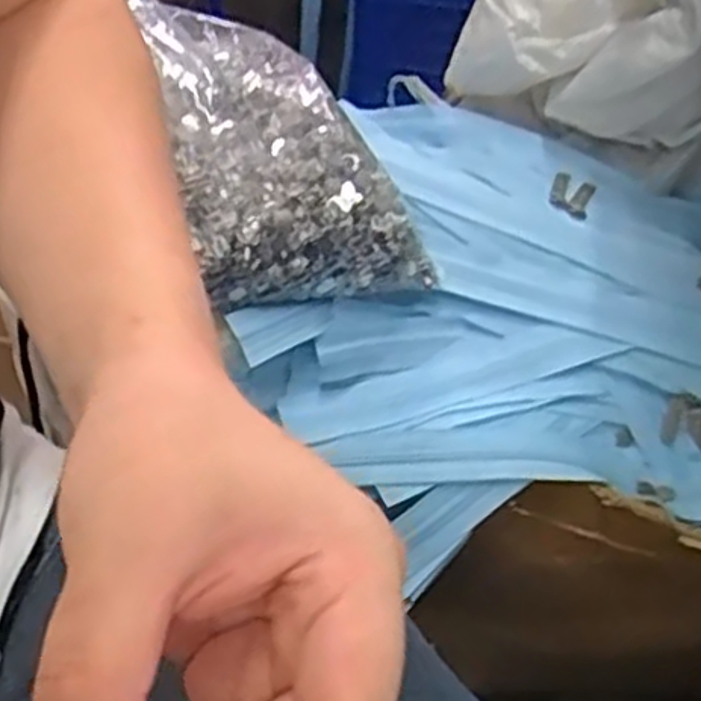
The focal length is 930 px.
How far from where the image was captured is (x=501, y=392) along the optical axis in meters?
0.586

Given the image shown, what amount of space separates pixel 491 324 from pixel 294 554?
40.7cm

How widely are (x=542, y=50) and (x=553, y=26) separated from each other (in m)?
0.015

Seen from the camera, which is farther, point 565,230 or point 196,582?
point 565,230

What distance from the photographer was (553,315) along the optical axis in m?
0.584

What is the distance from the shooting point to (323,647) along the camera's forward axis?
0.628 feet

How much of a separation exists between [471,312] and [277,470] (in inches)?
15.46

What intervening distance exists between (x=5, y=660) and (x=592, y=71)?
46.6 cm

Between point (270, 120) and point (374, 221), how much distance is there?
0.093 meters

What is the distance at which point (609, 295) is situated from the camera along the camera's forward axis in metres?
0.582

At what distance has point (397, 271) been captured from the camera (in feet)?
1.867

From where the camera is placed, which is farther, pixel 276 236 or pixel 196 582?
pixel 276 236

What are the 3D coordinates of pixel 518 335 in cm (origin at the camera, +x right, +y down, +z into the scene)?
(10.4, -0.8, 58.8)

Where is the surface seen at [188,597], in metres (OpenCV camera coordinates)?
(-0.037, 0.056, 0.207)

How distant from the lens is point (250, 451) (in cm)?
21.6

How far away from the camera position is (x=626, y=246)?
1.962 feet

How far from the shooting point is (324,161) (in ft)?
1.780

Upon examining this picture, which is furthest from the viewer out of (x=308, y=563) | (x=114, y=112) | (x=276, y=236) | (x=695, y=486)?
(x=695, y=486)

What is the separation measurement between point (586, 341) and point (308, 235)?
0.605 feet

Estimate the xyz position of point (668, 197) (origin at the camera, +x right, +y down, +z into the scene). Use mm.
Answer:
(205, -97, 628)

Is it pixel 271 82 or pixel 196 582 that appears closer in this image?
pixel 196 582

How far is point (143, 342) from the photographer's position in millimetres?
253

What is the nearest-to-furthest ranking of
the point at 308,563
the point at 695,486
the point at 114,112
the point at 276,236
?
the point at 308,563, the point at 114,112, the point at 276,236, the point at 695,486
